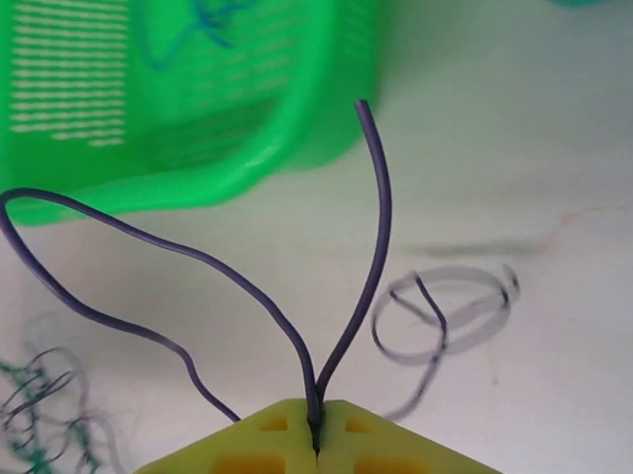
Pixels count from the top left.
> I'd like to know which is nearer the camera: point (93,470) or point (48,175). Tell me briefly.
That would be point (48,175).
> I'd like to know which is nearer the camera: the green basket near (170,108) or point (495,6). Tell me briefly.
That would be point (495,6).
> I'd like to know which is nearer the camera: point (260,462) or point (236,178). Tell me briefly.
That would be point (260,462).
